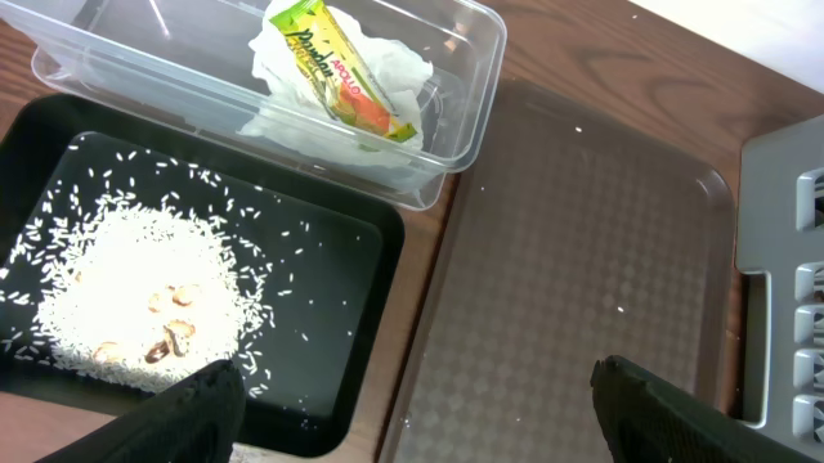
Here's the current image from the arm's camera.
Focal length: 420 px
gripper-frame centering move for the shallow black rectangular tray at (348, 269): Left by 5.5 cm / down by 10.7 cm.
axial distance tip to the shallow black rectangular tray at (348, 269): 22.4 cm.
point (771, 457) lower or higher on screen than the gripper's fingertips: Lower.
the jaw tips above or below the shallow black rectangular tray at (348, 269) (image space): Below.
